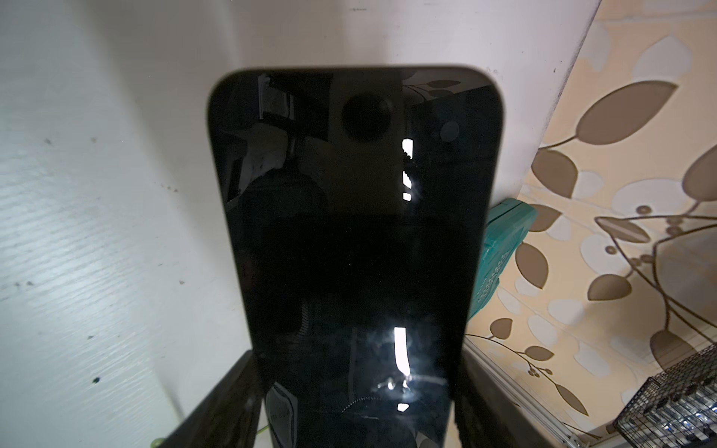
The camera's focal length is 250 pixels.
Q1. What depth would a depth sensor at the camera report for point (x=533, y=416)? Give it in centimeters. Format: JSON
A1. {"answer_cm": 76}

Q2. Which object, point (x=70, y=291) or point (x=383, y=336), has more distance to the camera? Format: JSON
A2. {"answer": "point (x=70, y=291)"}

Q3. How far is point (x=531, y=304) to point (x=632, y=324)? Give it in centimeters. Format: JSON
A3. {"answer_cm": 18}

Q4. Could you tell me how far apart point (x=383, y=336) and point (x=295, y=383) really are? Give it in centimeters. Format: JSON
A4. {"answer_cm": 4}

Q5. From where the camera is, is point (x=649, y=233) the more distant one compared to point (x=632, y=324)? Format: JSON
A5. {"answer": false}

